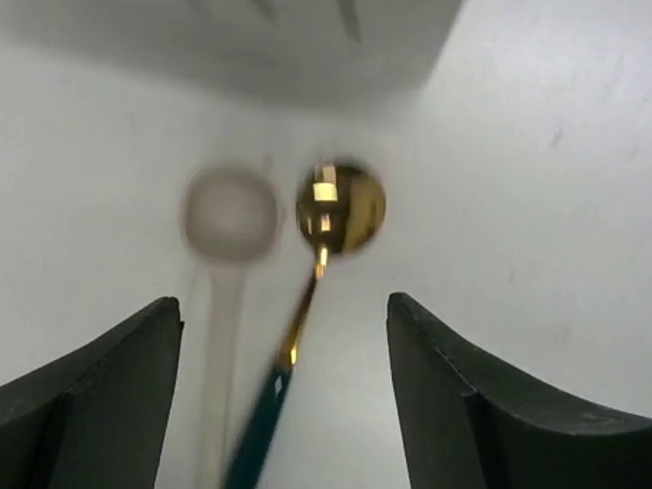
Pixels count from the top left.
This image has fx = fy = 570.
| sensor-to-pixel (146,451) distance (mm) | 114 |
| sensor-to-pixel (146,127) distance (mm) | 270 |
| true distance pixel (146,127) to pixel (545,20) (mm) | 188 |
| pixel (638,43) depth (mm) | 241 |
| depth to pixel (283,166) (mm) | 265 |
